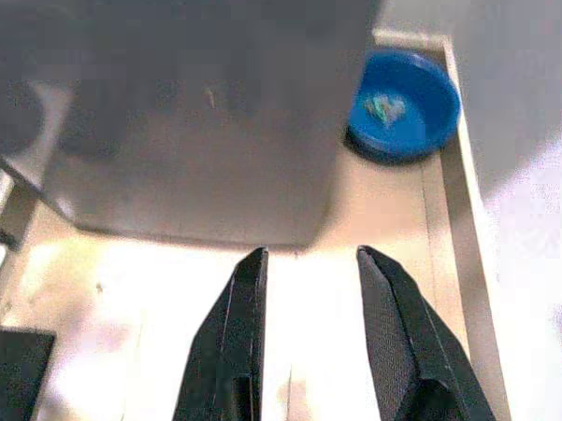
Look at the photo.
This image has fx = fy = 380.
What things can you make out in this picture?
I can see two black gripper fingers, a large grey object, a round blue container and a pale surface with a raised edge.
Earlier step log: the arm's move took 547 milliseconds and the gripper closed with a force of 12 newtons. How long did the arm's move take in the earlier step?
547 milliseconds
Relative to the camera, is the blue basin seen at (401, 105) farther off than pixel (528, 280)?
yes
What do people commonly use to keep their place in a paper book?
A bookmark
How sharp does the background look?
Quite blurry
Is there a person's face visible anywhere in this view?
No, there is no face in view.
